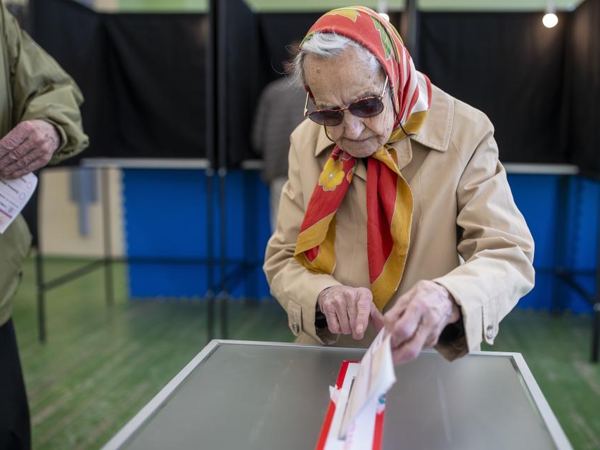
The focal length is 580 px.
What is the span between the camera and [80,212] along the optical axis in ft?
19.0

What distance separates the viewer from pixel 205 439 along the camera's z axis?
0.82 meters

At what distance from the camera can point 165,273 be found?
447 centimetres

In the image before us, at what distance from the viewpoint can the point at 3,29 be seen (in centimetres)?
143

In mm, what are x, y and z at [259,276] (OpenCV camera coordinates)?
(-310, 393, 4398)

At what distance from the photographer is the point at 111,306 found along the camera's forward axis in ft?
13.8

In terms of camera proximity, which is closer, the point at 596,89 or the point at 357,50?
the point at 357,50

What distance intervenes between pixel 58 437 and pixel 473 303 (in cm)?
201

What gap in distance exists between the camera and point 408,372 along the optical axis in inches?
39.6

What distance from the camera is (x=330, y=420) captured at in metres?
0.83

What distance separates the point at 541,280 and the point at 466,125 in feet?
10.7

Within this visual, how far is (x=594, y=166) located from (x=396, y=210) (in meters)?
2.40

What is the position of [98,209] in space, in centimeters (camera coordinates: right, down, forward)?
(-204, -15, 591)

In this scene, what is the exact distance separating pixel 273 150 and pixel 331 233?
2.36m

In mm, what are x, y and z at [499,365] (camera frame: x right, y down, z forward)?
(360, 254, 1037)

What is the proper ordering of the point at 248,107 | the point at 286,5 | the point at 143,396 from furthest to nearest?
1. the point at 286,5
2. the point at 248,107
3. the point at 143,396

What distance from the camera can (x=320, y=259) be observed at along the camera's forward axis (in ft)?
4.05

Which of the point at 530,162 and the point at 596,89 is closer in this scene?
the point at 596,89

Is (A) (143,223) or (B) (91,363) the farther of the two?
(A) (143,223)

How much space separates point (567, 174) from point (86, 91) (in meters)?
3.13

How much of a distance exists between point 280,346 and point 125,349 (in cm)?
240

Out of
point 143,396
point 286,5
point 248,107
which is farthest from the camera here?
point 286,5

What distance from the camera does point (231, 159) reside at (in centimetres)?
346
